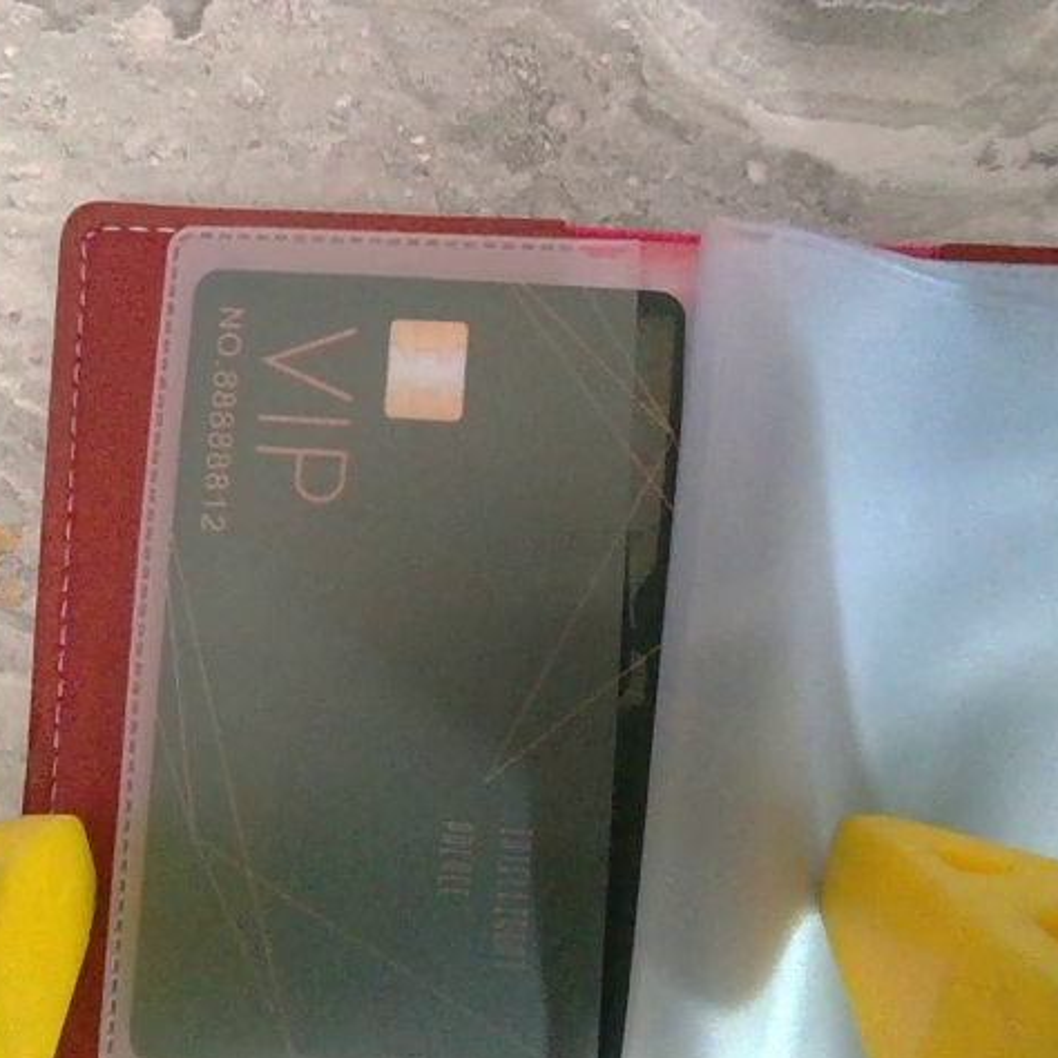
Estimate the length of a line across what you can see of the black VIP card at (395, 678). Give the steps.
True span ≈ 5.5 cm
Edge pixels: (162, 656), (653, 703)
Apparent span = √((653 - 162)² + (703 - 656)²) = 493 px
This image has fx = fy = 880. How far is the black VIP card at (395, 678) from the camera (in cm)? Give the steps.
Distance = focal length × true span / apparent span = 880 × 5.5 / 493 = 9.8 cm
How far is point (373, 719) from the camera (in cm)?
9.6
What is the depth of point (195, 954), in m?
0.10
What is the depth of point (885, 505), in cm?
9.3
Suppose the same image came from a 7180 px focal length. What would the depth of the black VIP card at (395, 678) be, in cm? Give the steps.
Distance = focal length × true span / apparent span = 7180 × 5.5 / 493 = 80.1 cm
